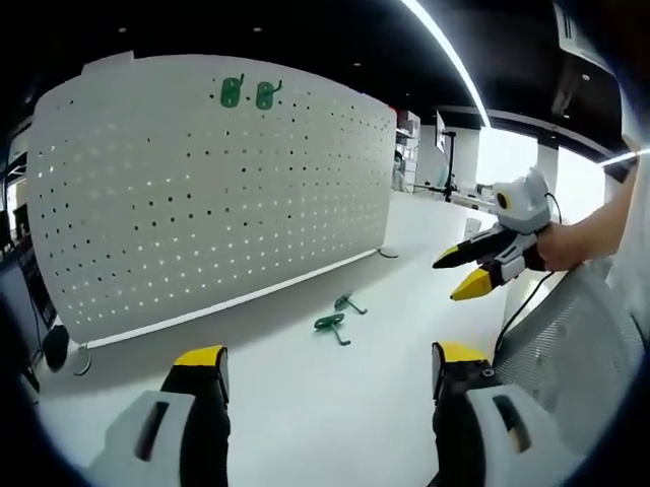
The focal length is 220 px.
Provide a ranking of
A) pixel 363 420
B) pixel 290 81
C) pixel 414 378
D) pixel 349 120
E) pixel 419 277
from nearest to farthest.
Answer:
pixel 363 420
pixel 414 378
pixel 290 81
pixel 349 120
pixel 419 277

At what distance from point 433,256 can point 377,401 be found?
1.521ft

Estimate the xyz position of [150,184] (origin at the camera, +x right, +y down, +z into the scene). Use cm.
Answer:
(-20.9, -7.6, 18.1)

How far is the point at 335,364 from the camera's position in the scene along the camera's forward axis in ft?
0.751

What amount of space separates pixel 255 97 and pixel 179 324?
0.344 m

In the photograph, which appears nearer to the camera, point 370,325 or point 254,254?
point 370,325

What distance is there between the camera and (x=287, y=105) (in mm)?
265

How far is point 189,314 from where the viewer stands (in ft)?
0.868

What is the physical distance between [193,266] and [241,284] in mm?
86

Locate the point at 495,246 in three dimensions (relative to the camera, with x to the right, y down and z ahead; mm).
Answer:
(238, -3, 239)

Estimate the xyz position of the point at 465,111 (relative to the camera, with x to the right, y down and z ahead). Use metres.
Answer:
(3.053, -3.049, 3.313)

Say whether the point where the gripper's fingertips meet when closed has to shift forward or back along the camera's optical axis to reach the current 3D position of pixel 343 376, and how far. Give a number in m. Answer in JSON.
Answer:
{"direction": "forward", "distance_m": 0.088}

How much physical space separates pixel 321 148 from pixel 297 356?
317mm

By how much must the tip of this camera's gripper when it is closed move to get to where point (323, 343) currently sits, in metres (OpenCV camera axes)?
(-0.004, 0.074, 0.138)

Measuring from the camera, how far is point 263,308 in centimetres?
31.8

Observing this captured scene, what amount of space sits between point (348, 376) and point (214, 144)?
324 mm

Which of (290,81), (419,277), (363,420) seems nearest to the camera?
(363,420)

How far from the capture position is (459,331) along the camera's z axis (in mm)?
275

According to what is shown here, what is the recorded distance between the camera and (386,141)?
0.446 m

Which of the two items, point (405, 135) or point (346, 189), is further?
point (405, 135)

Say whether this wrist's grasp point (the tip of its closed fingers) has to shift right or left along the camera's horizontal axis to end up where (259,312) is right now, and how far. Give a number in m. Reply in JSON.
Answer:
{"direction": "left", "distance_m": 0.103}

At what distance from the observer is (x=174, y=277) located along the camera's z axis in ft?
0.774

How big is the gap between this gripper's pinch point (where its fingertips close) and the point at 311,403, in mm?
122

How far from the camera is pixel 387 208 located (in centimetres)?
53.4

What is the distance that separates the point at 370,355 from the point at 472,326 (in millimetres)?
192

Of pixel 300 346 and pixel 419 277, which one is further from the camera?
pixel 419 277

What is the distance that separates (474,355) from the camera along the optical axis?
76mm
